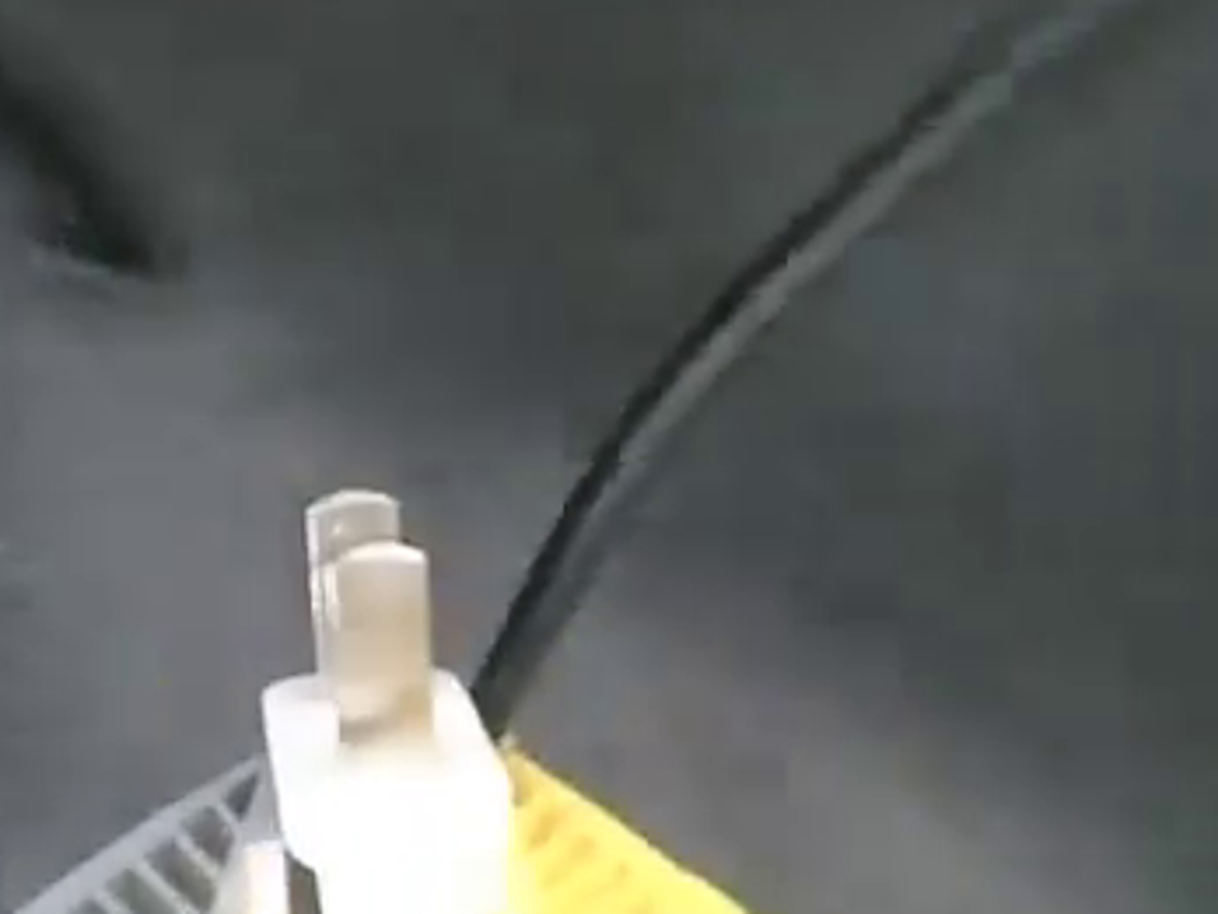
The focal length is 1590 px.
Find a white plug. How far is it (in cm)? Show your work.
Position in the image: (393, 786)
Edge pixels: (321, 876), (510, 839)
Apparent span = √((510 − 321)² + (876 − 839)²) = 193 px
True span ≈ 1.4 cm
Distance from the camera = focal length × true span / apparent span = 1590 × 1.4 / 193 = 11.5 cm
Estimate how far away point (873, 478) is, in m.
0.157
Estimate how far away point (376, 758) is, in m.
0.118
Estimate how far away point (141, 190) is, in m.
0.145
